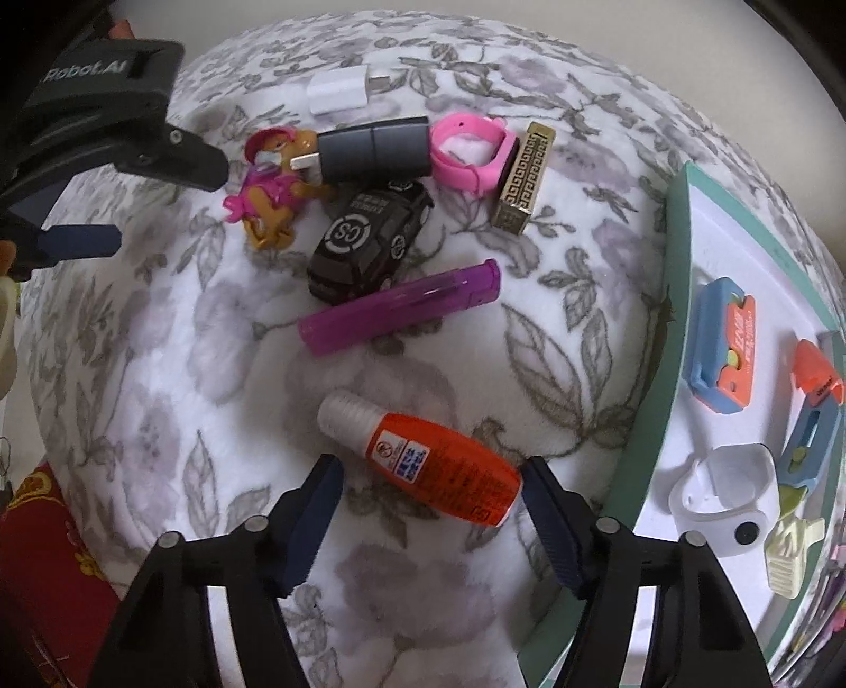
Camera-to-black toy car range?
4.5 in
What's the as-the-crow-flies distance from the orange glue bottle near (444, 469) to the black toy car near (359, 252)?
3.3 in
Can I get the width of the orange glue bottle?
1.0 in
